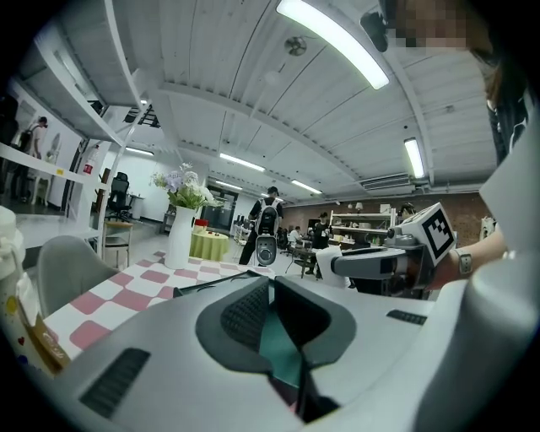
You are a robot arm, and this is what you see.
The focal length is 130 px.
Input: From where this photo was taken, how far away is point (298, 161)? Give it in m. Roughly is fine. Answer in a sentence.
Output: Point (298, 161) sits about 3.3 metres away.
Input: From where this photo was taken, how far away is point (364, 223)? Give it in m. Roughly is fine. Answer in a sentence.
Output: Point (364, 223) sits about 3.1 metres away.
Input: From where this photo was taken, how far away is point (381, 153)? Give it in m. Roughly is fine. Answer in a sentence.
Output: Point (381, 153) sits about 2.0 metres away.
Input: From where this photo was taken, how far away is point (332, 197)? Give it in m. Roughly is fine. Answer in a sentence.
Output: Point (332, 197) sits about 4.6 metres away.
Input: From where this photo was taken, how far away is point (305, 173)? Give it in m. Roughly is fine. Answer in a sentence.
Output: Point (305, 173) sits about 3.9 metres away.
